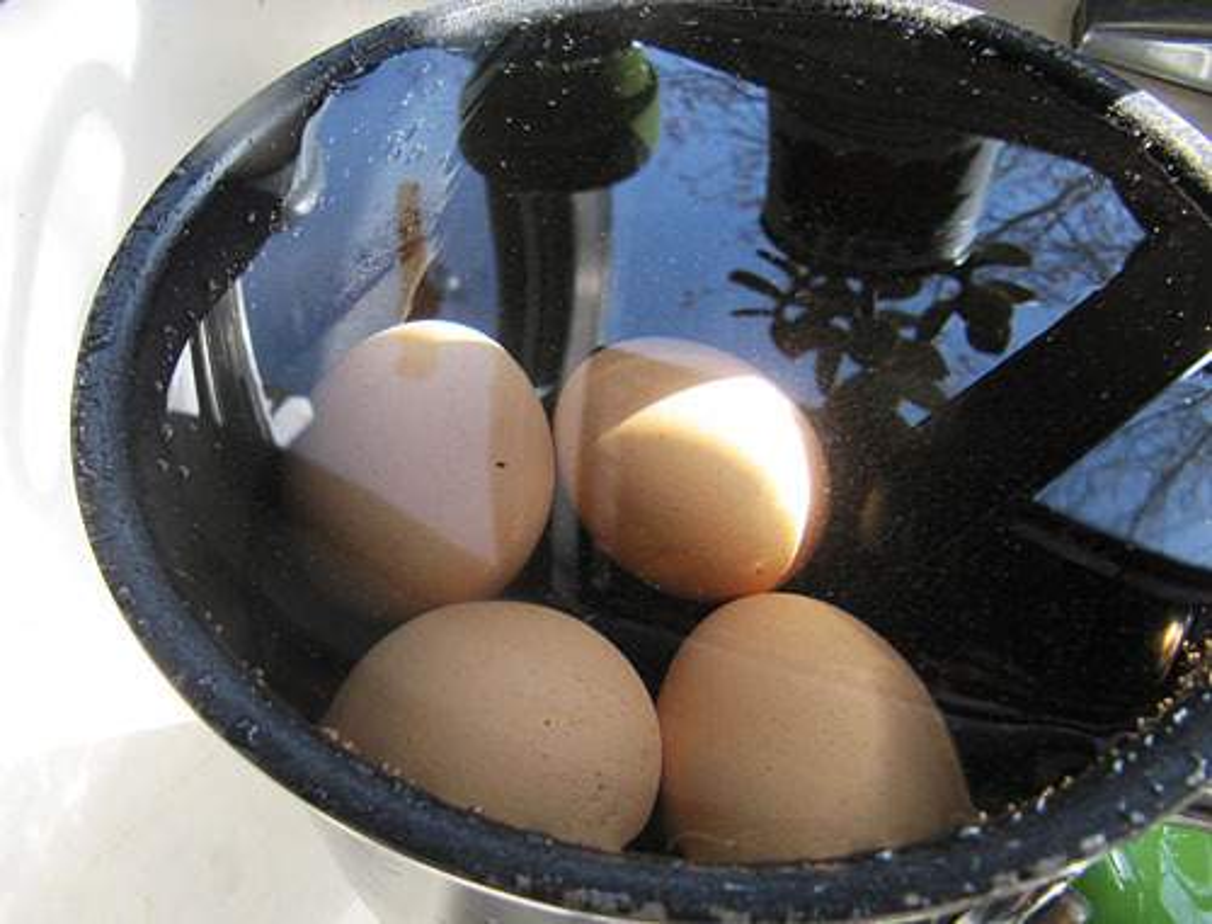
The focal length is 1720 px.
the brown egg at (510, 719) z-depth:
260 mm
